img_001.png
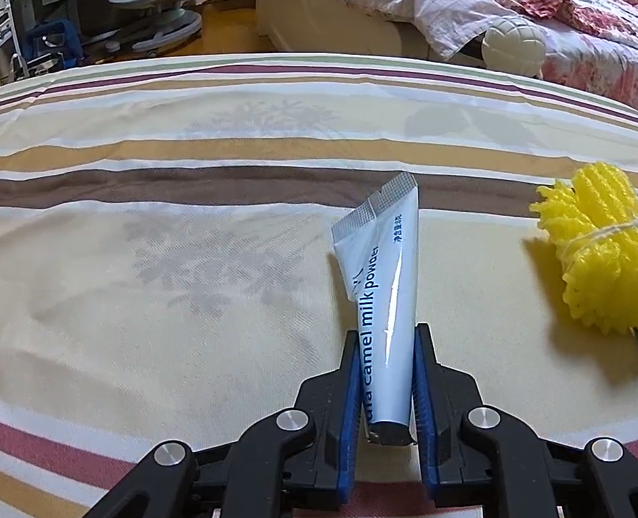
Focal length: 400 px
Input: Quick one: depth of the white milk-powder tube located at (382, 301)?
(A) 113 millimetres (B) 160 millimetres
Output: A
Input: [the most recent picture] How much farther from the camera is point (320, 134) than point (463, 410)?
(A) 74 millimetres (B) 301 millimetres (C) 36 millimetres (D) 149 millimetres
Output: D
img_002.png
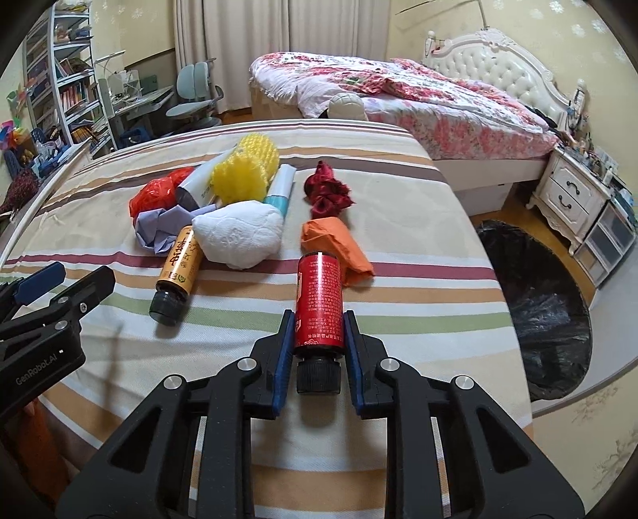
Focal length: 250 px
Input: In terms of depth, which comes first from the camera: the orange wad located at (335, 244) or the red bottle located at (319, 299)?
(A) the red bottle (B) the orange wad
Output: A
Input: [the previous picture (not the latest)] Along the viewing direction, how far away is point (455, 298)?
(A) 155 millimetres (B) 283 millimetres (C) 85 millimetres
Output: A
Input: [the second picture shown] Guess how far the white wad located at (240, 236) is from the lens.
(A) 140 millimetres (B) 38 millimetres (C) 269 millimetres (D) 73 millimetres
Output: A
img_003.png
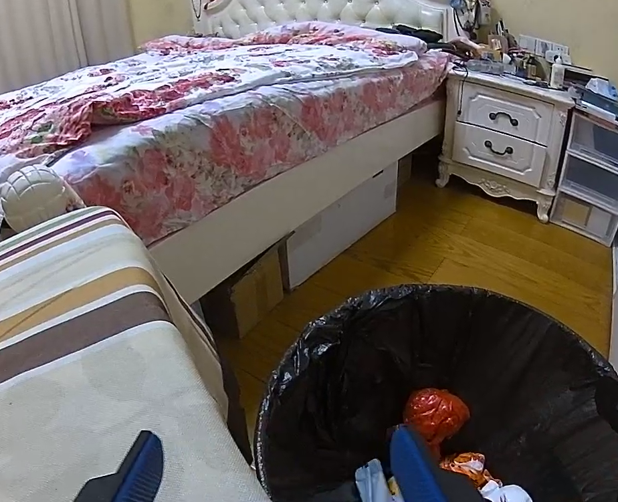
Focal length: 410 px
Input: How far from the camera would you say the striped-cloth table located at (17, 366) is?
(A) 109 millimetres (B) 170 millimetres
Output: B
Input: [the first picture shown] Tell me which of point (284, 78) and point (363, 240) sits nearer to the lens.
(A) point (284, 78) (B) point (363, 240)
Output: B
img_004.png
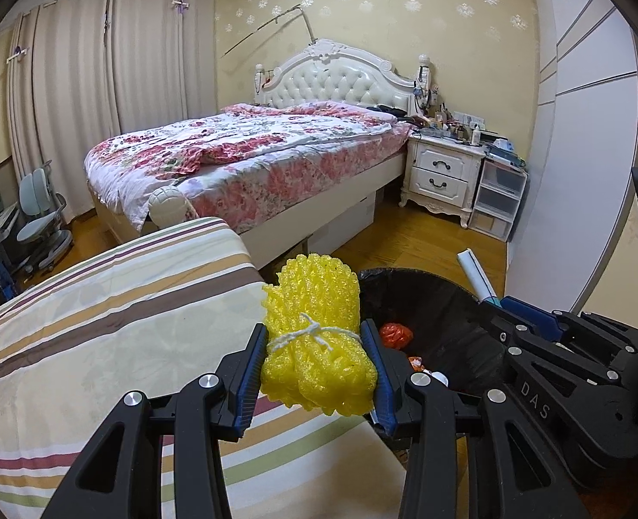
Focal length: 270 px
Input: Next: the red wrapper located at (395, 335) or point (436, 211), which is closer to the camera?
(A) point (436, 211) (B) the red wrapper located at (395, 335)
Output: B
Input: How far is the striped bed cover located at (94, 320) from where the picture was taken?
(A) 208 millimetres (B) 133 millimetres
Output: A
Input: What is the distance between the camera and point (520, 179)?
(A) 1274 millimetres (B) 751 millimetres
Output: A
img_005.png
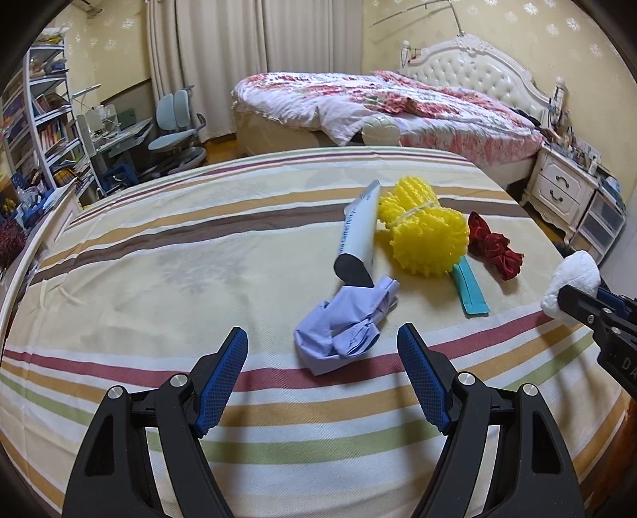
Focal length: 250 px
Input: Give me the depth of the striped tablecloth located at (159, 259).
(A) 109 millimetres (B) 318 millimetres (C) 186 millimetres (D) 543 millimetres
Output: C
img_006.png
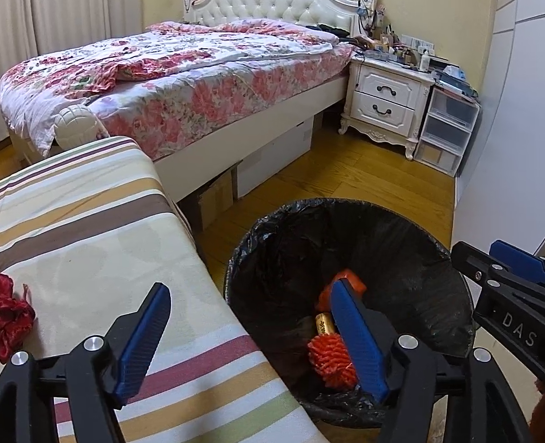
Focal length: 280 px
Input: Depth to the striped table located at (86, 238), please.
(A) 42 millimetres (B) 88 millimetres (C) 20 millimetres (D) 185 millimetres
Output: D
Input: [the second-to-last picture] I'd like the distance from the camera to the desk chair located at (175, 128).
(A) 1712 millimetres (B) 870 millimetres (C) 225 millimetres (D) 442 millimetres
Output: A
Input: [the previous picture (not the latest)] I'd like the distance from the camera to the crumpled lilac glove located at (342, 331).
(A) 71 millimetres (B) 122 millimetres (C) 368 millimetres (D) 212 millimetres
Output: B
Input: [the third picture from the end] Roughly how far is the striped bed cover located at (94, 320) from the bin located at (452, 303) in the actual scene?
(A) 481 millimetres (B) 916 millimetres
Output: A
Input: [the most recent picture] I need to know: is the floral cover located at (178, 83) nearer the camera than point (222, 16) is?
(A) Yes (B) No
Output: A
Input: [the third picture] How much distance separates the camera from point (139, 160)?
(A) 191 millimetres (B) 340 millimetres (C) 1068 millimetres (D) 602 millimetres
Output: D
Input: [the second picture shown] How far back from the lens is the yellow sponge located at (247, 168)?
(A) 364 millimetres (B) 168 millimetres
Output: B
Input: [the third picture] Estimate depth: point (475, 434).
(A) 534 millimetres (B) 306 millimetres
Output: B
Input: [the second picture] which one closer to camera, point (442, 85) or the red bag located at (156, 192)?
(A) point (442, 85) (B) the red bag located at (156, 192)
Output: B
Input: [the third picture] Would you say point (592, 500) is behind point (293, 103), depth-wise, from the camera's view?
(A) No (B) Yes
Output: A
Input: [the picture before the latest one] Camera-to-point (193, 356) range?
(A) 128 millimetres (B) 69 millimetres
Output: A
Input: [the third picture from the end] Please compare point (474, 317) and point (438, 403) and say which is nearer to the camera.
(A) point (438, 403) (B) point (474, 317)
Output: A
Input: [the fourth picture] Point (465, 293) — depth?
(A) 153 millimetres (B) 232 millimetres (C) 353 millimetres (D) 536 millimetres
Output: C
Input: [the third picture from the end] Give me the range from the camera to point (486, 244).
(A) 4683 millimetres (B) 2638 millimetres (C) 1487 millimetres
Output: C
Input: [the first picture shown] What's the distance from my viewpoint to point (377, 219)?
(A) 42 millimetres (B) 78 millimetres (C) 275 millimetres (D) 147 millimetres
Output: D
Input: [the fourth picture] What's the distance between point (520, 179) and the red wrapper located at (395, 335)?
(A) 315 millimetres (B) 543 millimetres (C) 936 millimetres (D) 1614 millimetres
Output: D
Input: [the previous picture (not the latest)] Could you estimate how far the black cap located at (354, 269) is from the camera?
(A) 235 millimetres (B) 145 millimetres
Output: B
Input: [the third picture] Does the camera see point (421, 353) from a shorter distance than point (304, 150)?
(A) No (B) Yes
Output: B
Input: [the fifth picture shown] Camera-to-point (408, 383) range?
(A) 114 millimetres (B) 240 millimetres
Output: A
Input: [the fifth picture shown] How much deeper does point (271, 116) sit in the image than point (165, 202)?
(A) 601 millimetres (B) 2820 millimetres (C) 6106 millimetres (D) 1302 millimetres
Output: A
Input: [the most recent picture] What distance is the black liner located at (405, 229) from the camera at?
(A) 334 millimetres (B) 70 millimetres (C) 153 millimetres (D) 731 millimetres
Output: A
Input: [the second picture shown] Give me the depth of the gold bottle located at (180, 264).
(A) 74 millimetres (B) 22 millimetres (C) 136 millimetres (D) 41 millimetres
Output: C
